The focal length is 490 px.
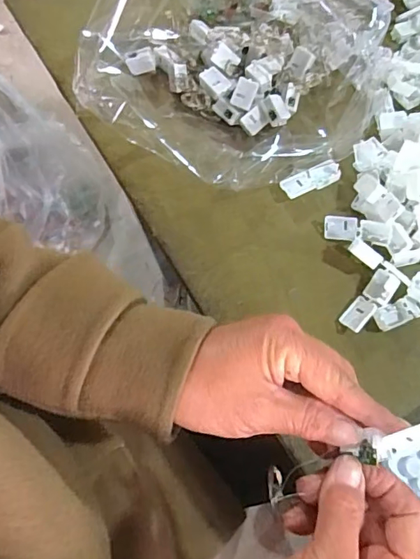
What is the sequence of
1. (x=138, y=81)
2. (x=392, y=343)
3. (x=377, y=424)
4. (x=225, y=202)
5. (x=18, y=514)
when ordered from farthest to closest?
1. (x=138, y=81)
2. (x=225, y=202)
3. (x=392, y=343)
4. (x=377, y=424)
5. (x=18, y=514)

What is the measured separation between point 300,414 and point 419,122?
0.936 ft

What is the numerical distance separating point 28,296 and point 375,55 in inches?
14.89

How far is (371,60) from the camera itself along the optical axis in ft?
1.451

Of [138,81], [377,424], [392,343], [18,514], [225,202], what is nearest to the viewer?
[18,514]

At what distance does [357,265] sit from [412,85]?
191 mm

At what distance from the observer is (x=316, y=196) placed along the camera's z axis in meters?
0.417

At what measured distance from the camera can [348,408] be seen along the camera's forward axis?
264 millimetres

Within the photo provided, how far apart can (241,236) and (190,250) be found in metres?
0.043

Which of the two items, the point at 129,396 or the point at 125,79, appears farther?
the point at 125,79

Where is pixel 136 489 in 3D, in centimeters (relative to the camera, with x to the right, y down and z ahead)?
(-5.2, 15.2, 38.7)

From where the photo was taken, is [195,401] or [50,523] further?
[195,401]

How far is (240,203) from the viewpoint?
1.361 ft

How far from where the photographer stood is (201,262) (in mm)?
406

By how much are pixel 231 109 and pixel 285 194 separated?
9.4 centimetres

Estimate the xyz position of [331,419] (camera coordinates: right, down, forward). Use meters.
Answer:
(0.067, 0.075, 0.268)

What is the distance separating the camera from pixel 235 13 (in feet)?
1.613

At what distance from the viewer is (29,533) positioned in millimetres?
223

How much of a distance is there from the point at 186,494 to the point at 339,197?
0.959 ft

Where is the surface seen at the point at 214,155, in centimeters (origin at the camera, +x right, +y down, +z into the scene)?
(0.5, -11.0, 42.4)

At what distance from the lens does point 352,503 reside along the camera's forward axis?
0.830 ft

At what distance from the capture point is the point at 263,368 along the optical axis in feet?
0.878

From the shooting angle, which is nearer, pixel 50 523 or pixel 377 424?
pixel 50 523
